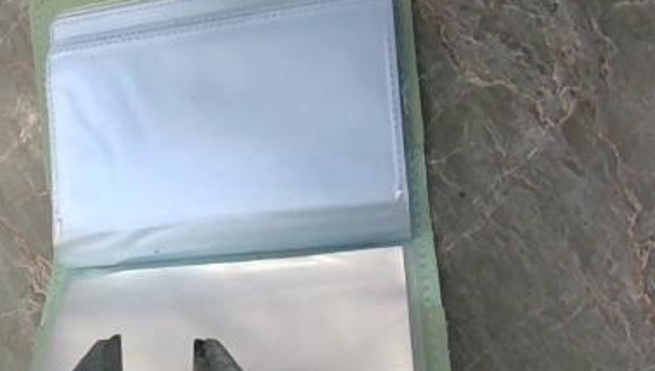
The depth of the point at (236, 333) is 18.2 cm.
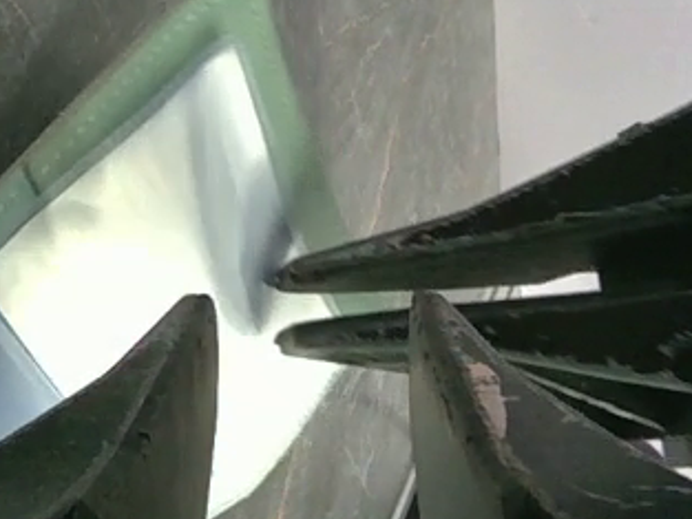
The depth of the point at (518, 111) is 58.2 cm.
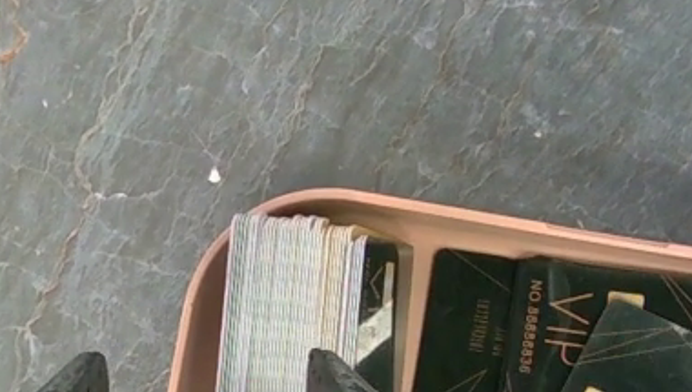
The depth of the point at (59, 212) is 25.3 cm.
